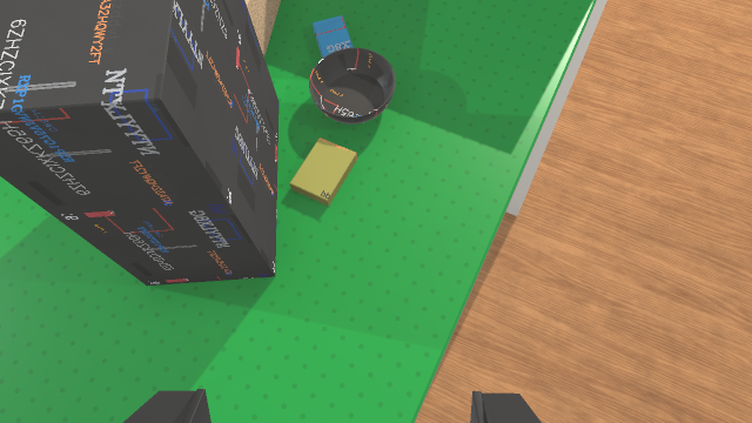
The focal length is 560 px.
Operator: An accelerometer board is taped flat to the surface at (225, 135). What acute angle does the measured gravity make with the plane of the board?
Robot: 0 deg
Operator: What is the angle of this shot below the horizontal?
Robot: 64 deg
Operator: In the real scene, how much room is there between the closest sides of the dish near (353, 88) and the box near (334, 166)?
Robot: 2.0 cm
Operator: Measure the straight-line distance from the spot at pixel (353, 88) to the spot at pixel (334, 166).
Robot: 9.4 cm
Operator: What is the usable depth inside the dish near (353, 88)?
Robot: 2.5 cm
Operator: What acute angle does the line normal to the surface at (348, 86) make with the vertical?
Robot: 0 deg
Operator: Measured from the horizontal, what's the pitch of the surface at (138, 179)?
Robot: 90 deg
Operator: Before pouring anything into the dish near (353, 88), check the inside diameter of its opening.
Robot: 8.0 cm
